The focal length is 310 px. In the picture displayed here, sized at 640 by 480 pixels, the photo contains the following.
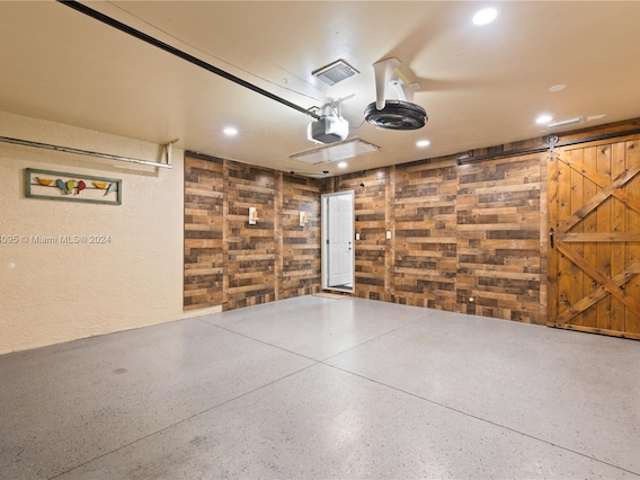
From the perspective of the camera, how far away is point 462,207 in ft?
16.6

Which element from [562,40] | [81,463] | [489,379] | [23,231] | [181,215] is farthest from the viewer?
[181,215]

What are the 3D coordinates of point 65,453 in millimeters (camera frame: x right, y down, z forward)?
(-1503, 1265, 1853)

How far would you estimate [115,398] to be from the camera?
248 centimetres

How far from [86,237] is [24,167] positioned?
3.22 feet

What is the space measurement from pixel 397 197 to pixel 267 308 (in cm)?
322

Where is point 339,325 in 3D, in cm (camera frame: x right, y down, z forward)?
(29, 124, 446)

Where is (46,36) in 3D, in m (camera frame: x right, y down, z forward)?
(-1.91, -1.42, 2.19)

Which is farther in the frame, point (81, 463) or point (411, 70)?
point (411, 70)

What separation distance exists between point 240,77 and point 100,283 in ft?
10.7

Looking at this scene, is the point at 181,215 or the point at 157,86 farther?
the point at 181,215

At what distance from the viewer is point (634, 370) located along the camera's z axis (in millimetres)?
2819

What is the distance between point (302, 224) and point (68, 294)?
416cm

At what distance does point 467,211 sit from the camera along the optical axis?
5.00 metres

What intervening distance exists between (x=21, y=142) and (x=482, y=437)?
5160mm

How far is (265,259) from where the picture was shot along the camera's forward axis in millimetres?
6116

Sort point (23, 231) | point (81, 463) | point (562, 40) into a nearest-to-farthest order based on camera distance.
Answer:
1. point (81, 463)
2. point (562, 40)
3. point (23, 231)

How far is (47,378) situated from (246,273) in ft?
10.5

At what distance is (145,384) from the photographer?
2695 millimetres

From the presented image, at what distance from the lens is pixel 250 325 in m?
4.53

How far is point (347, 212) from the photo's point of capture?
794cm

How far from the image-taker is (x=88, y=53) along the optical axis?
94.1 inches

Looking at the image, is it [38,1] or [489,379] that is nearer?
[38,1]
